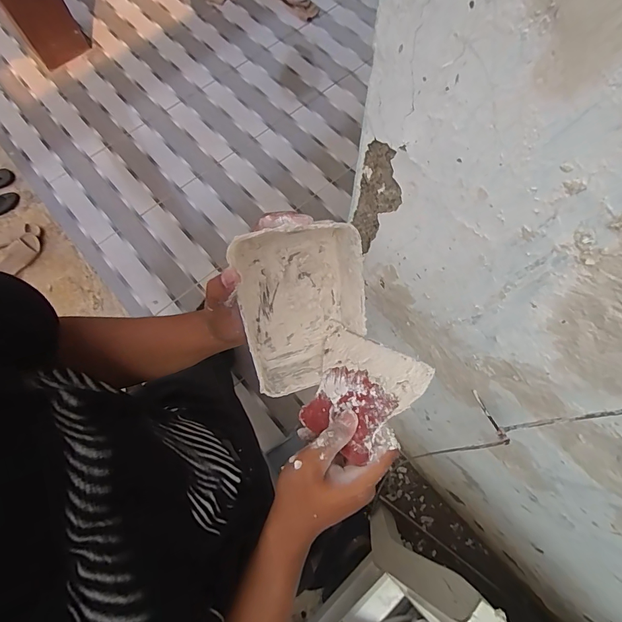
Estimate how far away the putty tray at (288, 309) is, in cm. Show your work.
Opposite edges: (285, 223), (284, 396)
Physical size ≈ 16.6 cm
Size in pixels = √((285 − 284)² + (396 − 223)²) = 173 px
Focal length ≈ 380 px
Distance from the camera = focal length × physical size ÷ size in pixels = 380 × 16.6 ÷ 173 = 36.5 cm
